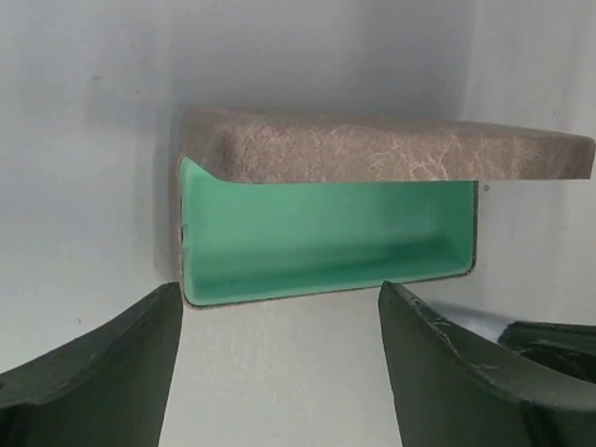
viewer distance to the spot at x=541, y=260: 31.6 cm
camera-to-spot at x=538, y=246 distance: 31.3 cm
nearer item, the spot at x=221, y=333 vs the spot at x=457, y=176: the spot at x=457, y=176
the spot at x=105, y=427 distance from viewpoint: 8.5 cm
